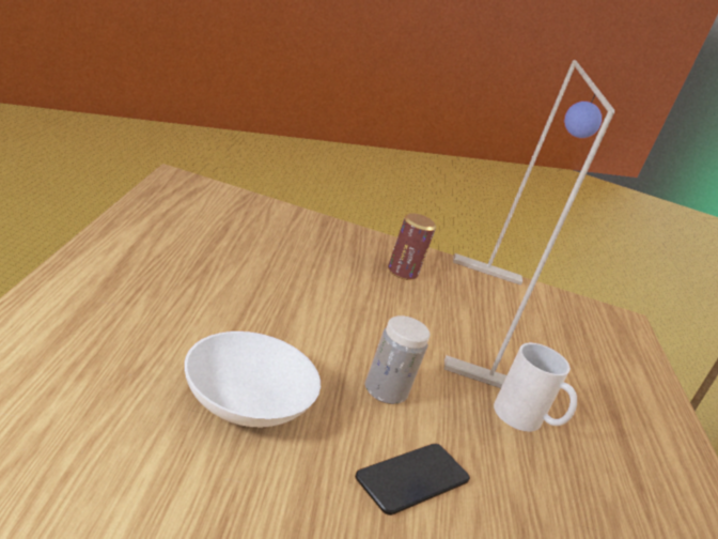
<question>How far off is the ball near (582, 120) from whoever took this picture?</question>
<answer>109.4cm</answer>
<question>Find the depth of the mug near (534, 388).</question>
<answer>105.4cm</answer>
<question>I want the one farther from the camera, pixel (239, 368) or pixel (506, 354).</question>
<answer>Pixel (506, 354)</answer>
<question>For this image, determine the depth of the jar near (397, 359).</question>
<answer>100.9cm</answer>
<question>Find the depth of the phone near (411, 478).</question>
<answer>91.5cm</answer>
